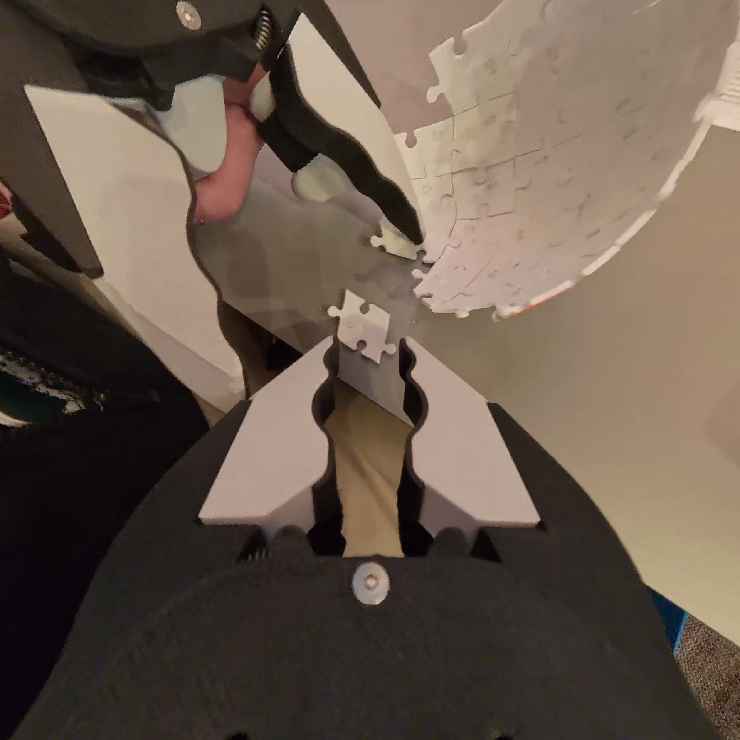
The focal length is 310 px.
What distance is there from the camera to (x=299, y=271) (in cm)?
17.8

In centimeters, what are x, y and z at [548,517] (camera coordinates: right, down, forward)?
(3.7, 3.0, 6.4)

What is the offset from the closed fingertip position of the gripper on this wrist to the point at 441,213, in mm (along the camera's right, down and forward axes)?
(37, -67, 10)

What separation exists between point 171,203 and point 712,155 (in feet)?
0.780

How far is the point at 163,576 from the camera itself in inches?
2.11

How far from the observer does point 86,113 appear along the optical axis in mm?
73

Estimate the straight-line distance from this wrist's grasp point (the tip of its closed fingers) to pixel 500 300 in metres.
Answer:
0.061

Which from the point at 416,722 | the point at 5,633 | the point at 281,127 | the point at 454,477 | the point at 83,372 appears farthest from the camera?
the point at 83,372

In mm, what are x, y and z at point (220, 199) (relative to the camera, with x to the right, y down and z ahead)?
(-67, -76, 139)

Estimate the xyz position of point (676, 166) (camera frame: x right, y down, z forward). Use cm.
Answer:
(8.1, -5.4, 8.2)

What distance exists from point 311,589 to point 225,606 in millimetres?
13

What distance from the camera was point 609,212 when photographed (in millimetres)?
97

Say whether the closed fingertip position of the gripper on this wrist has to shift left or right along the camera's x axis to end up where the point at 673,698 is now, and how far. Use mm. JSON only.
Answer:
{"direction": "right", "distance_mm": 40}

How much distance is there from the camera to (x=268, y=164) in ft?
0.618

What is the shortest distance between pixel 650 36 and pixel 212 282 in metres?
0.145

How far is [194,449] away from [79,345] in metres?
0.142

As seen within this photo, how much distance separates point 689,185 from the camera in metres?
0.151

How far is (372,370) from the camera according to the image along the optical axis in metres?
0.165

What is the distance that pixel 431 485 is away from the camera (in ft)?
0.228

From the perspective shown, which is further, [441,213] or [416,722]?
[441,213]

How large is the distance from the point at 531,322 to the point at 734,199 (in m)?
0.108

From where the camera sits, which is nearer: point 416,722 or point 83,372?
point 416,722

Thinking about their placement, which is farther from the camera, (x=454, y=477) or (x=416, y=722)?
(x=454, y=477)

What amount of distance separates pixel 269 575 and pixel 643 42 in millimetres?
167

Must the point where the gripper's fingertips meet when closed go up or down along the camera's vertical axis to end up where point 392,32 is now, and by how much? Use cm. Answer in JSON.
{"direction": "up", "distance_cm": 18.6}

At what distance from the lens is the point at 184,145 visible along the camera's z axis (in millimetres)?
108

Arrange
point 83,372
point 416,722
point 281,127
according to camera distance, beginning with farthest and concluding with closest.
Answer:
point 83,372 → point 281,127 → point 416,722
